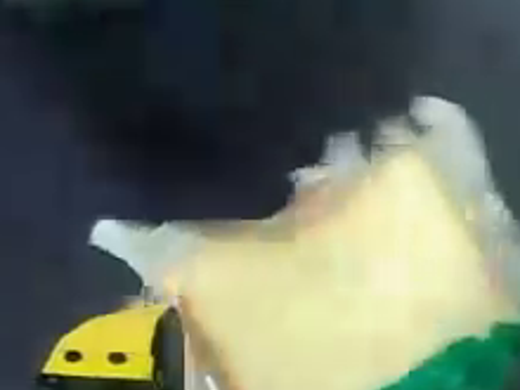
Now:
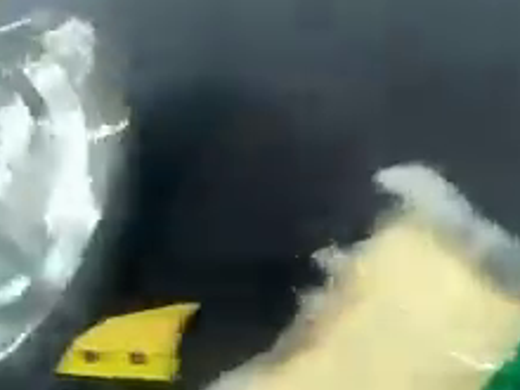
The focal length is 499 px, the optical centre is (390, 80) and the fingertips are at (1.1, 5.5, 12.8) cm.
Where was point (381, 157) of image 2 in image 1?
[438, 85]
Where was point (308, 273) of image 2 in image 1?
[315, 157]
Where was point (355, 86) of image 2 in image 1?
[457, 14]
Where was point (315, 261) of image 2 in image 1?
[328, 147]
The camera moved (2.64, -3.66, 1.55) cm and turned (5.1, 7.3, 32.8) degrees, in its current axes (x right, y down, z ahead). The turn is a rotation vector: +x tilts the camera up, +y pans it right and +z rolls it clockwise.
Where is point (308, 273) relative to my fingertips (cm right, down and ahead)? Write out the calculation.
Same point in image 1: (315, 157)
Lens distortion: too large to triangulate
Estimated depth ≈ 29.6 cm
Right of the camera ≈ -5.2 cm
Down from the camera ≈ 12.2 cm
From the fingertips = (right, down, depth) − fingertips = (-5.2, 12.2, 29.6) − (1.1, 5.5, 12.8) = (-6.3, 6.7, 16.8) cm
Between the fingers? no
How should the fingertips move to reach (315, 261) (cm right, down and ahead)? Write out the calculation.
Same point in image 1: (328, 147)
Lens distortion: too large to triangulate
Estimated depth ≈ 30.1 cm
Right of the camera ≈ -4.8 cm
Down from the camera ≈ 11.5 cm
From the fingertips = (right, down, depth) − fingertips = (-4.8, 11.5, 30.1) − (1.1, 5.5, 12.8) = (-5.9, 6.0, 17.3) cm
Between the fingers? no
